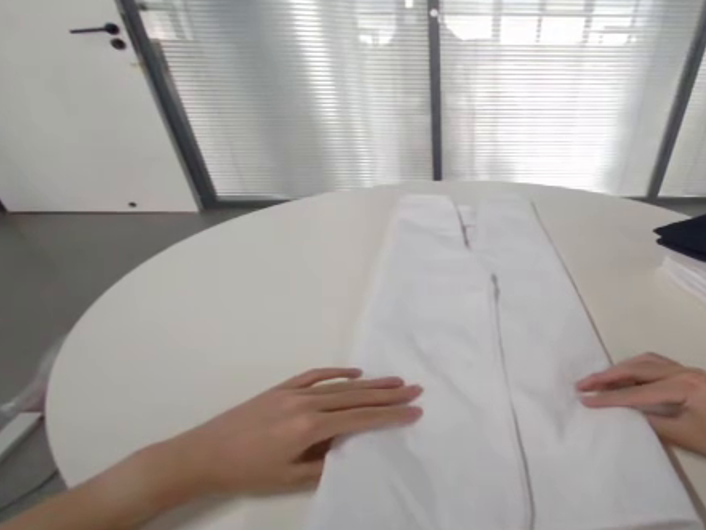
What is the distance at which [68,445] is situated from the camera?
0.445 m

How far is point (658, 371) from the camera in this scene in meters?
0.353

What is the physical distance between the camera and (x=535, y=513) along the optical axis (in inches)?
11.38

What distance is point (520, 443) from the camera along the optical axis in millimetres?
342

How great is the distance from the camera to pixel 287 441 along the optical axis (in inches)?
13.89

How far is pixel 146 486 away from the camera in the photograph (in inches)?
13.77

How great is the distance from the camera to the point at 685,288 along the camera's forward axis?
1.624 feet

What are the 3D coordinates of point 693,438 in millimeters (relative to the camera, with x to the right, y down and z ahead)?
(230, 157, 305)

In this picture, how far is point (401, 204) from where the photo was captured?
772 millimetres

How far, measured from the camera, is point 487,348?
437 mm
